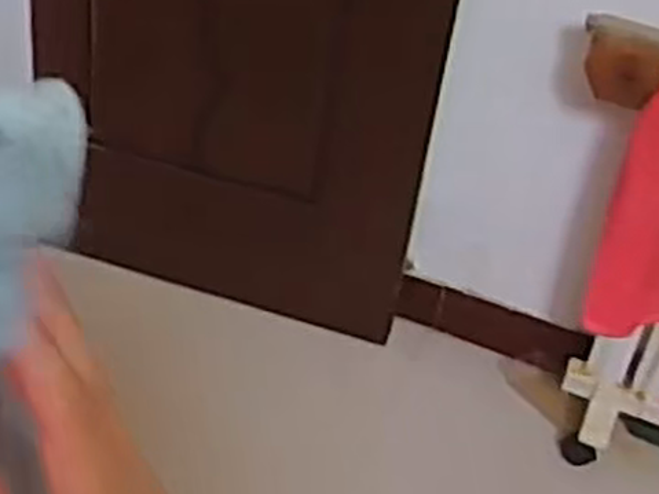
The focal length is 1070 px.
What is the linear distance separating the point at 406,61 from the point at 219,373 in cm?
86.5

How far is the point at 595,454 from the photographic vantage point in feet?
6.957

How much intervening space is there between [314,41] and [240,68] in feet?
0.610

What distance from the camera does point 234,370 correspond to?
2.316 meters

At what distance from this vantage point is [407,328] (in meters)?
2.242

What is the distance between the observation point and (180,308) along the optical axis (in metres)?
2.373

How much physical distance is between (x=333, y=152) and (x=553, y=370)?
692mm

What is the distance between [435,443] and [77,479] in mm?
1907

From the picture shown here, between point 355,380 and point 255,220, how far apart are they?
381 mm

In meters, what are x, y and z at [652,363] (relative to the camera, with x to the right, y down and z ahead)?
(0.566, 0.204, 2.028)

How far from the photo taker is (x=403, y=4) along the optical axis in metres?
1.784

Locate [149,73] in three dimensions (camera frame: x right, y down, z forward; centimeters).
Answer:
(-36.3, -34.8, 209.8)

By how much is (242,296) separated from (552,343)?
2.135 feet

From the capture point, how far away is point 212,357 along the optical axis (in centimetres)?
234.6

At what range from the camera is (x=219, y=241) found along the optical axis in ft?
7.401

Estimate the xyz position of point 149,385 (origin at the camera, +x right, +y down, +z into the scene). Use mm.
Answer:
(-413, 314, 2417)

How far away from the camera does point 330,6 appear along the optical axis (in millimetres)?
1821

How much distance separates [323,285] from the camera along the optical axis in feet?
7.183
